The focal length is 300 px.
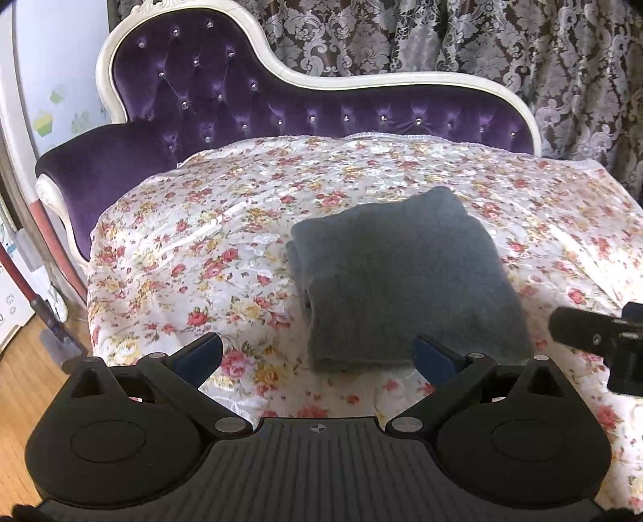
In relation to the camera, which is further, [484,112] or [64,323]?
[64,323]

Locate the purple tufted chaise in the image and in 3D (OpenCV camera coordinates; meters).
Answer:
[209, 100], at (-0.291, -0.452, 0.678)

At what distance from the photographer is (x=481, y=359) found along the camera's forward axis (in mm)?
86

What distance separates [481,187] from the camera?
466 millimetres

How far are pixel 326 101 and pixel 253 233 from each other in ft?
1.73

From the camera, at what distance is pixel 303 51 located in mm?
652

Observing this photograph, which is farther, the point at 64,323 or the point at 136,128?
the point at 64,323

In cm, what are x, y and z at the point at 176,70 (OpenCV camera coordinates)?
(-37.3, -52.2, 59.6)

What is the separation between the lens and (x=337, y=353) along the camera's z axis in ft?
0.74

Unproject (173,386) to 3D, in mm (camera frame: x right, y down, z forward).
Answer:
(-41, 33, 73)

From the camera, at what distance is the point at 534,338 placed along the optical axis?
0.21 meters

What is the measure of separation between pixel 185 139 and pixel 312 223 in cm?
57.1

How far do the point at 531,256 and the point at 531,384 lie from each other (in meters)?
0.32

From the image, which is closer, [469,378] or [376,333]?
[469,378]

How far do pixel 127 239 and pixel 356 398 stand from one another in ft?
1.49

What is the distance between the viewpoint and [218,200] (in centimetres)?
47.4

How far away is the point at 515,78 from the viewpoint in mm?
570

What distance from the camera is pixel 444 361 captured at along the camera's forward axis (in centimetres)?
10.0
